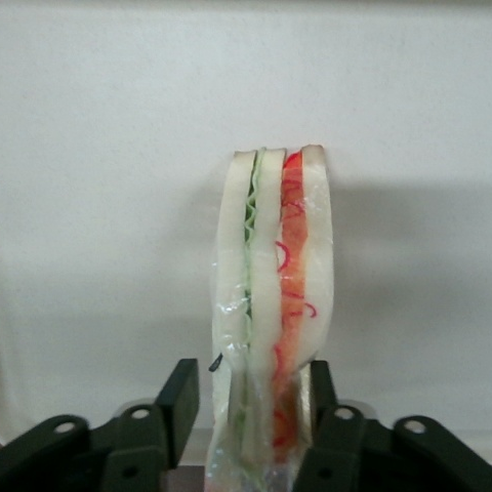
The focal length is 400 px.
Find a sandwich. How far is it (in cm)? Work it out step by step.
Position in the image: (272, 265)
Opposite edges: (212, 316), (330, 321)
Size in pixels = √((330 - 212)² + (321 - 316)²) = 118 px
True size ≈ 4.7 cm
Distance = focal length × true size / size in pixels = 400 × 4.7 / 118 = 15.9 cm
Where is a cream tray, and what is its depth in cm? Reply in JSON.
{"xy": [77, 204], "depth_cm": 21.1}
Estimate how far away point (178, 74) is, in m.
0.192
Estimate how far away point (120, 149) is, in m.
0.202
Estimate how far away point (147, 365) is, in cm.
24.0
